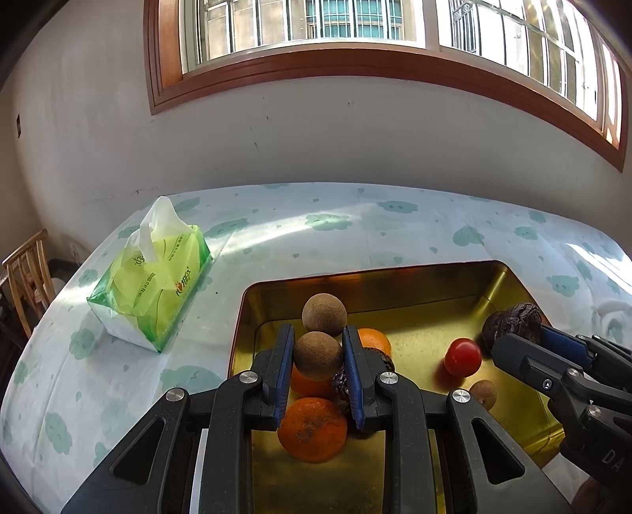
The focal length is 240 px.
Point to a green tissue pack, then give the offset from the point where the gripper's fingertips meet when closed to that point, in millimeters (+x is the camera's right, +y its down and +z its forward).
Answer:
[152, 285], offset (-148, -19, 52)

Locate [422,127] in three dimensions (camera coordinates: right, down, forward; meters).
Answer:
(0.230, -0.310, 0.434)

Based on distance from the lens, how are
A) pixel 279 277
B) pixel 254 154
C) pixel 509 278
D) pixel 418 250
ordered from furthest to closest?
pixel 254 154, pixel 418 250, pixel 279 277, pixel 509 278

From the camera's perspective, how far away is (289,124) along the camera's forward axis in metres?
0.489

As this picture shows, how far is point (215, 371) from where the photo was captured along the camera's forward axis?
0.173 m

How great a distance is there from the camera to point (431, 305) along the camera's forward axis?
8.41 inches

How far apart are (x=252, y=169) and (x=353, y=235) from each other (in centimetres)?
40.3

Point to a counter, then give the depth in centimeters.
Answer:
(356,229), 31.9 centimeters

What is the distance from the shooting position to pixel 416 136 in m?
0.450

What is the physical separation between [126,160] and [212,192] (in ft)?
1.733

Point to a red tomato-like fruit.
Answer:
(462, 357)

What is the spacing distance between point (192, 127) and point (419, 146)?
577mm

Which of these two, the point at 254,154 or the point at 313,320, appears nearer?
the point at 313,320

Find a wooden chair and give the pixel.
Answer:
(28, 273)

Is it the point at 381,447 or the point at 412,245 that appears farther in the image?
the point at 412,245

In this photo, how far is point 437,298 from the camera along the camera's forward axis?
0.690ft

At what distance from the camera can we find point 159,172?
0.617 m

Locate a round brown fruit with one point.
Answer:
[318,356]

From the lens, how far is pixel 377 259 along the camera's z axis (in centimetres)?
27.1

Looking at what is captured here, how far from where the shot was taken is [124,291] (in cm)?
16.5

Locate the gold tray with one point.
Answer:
(395,277)

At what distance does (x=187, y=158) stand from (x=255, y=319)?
619mm

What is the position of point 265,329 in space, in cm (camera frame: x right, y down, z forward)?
(-4.5, 5.3, 20.2)
